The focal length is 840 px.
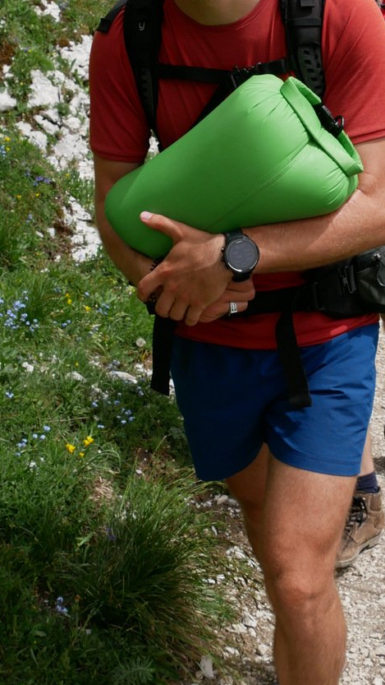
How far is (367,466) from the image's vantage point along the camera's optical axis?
528 centimetres

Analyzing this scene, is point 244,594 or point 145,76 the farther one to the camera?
point 244,594

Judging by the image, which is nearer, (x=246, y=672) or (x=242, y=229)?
(x=242, y=229)

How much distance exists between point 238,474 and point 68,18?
731 cm

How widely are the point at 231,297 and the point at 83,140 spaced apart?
5949 mm

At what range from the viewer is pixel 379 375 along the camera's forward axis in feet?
24.8

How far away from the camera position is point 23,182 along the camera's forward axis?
710 centimetres

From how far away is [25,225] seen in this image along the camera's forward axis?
6665 mm

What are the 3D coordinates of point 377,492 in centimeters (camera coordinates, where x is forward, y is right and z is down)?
(533, 116, 94)

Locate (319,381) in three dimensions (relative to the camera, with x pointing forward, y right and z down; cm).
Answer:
(314, 47, 14)

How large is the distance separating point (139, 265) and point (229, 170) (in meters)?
0.57

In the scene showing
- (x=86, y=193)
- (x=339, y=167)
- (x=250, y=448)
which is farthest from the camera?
(x=86, y=193)

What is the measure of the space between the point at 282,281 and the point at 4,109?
5.55 meters

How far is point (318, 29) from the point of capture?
277 centimetres

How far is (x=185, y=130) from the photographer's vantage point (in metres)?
3.06

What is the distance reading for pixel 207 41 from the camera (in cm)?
293

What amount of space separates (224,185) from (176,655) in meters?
2.53

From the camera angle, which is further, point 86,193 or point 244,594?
point 86,193

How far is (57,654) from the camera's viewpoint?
3847mm

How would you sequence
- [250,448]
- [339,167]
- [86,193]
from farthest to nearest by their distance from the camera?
[86,193] → [250,448] → [339,167]

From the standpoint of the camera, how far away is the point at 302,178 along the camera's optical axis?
102 inches

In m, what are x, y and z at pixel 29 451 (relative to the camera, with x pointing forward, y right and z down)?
(4.46, -0.83, 0.55)

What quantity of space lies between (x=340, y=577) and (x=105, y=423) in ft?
5.40
